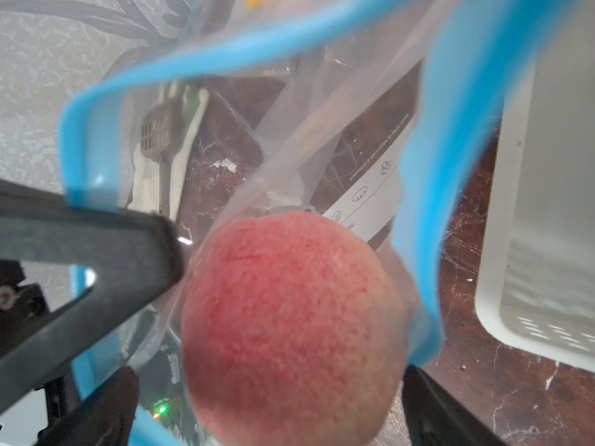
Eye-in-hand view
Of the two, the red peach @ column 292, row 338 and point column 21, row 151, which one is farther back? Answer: Point column 21, row 151 is more distant.
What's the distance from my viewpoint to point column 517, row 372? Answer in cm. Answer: The depth is 22.8 cm.
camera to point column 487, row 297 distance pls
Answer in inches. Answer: Roughly 6.8 in.
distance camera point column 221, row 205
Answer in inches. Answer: I'd estimate 15.2 in.
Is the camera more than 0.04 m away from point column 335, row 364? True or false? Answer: True
